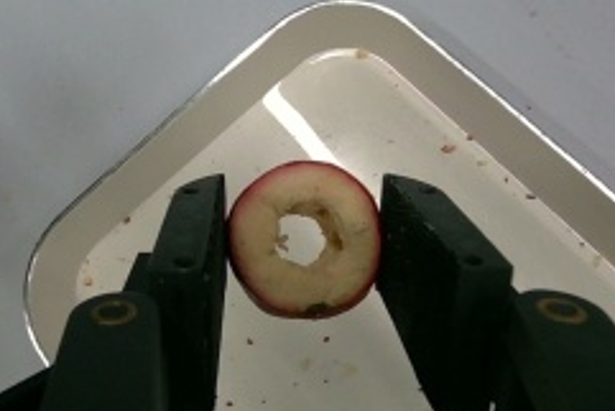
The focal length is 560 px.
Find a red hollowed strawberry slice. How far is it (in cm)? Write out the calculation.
Location: (307, 190)
Opposite edges: (303, 162), (303, 317)
Apparent span = 317 - 162 = 155 px
Real span ≈ 2.3 cm
Depth = focal length · real span / apparent span = 560 · 2.3 / 155 = 8.3 cm
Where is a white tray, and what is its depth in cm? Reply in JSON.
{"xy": [345, 93], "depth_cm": 18.4}
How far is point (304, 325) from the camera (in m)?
0.17
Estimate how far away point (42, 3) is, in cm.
22.6
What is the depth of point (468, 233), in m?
0.08
